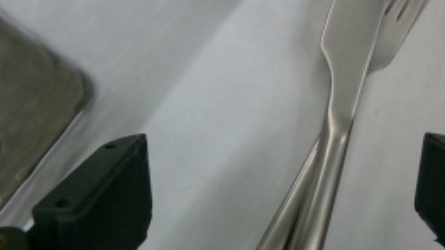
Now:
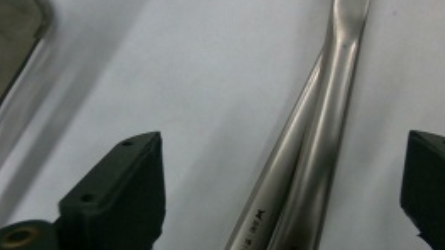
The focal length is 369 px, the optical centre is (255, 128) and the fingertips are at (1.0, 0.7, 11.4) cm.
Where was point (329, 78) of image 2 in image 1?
[322, 165]
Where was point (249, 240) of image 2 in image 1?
out of view
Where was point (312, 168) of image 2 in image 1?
[309, 224]
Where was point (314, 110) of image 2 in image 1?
[308, 189]
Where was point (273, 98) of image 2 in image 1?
[274, 175]
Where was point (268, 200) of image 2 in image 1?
out of view
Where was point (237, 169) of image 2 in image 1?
[240, 234]
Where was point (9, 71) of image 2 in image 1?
[50, 137]
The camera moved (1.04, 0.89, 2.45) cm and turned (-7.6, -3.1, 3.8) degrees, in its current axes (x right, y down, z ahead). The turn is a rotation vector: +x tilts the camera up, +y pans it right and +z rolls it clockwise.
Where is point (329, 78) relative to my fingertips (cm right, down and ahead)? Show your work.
Match in image 1: (322, 165)
Lens distortion: small
Corrected for the turn = (322, 165) rotated by (7.6, 3.1, -3.8) degrees = (343, 111)
Parallax in y = 111 - 78 = 33 px
Pixels from centre = 111 - 128 = -17 px
Depth = (focal length * move down - pixels from centre * move ahead) / parallax = (369 * 0.89 - (-17) * 2.45) / 33 = (328.41 - (-41.65)) / 33 = 370.06 / 33 = 11.2 cm
Right of the camera = (x - centre x) * depth / focal length = (329 - 255) * 11.2 / 369 = 2.2 cm
Down from the camera = (y - centre y) * depth / focal length = (78 - 128) * 11.2 / 369 = -1.5 cm
Offset = (right, down, depth) - fingertips = (2.2, -1.5, 11.2) - (1.0, 0.7, 11.4) = (1.2, -2.2, -0.2) cm
Would closing now pinch that exact spot? no
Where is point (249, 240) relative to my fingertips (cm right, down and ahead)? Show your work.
Match in image 1: out of view, so can't triangulate
Depth by eye: about 12.5 cm
Right of the camera = (x - centre x) * depth / focal length = (249 - 255) * 12.5 / 369 = -0.2 cm
Down from the camera = (y - centre y) * depth / focal length = (240 - 128) * 12.5 / 369 = 3.8 cm
Offset = (right, down, depth) - fingertips = (-0.2, 3.8, 12.5) - (1.0, 0.7, 11.4) = (-1.2, 3.1, 1.1) cm
Would closing now pinch that exact spot? no
